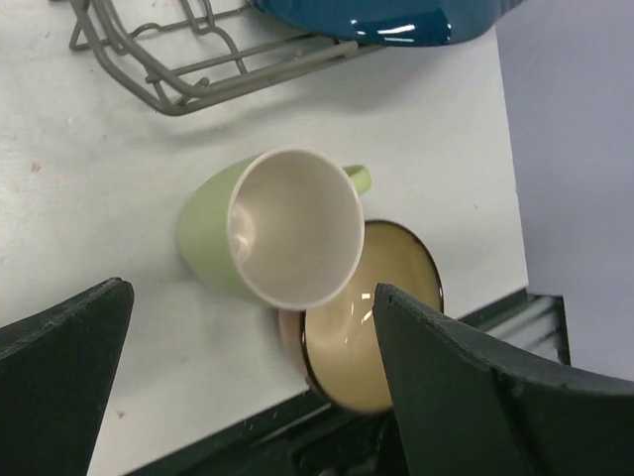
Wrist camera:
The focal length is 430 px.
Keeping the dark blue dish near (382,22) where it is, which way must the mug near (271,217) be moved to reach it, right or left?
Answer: Right.
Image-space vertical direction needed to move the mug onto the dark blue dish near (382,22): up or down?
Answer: Up.
